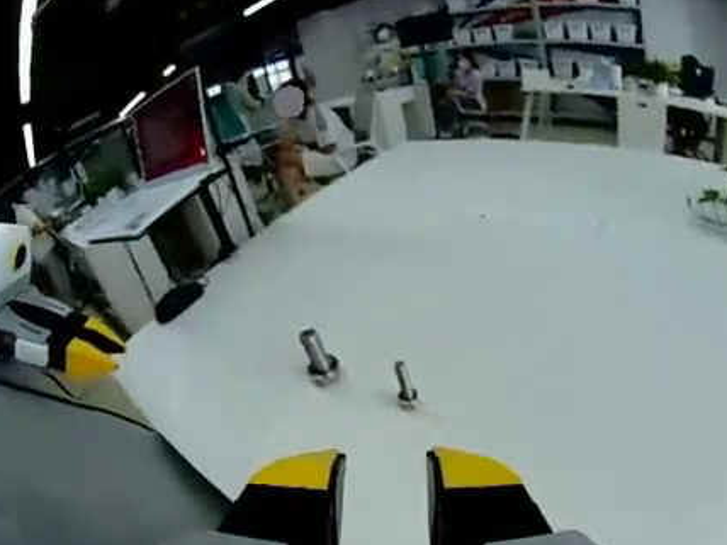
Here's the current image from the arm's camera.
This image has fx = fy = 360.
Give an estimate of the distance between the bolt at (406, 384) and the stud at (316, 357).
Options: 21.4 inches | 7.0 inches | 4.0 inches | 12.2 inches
4.0 inches

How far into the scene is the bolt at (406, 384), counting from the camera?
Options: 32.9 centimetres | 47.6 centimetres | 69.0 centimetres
32.9 centimetres

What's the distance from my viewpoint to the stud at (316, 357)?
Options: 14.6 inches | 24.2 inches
14.6 inches

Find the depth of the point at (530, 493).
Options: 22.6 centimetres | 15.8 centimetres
22.6 centimetres

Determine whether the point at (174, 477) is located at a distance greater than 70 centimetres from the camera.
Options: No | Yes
No

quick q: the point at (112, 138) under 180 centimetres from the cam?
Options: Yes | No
No

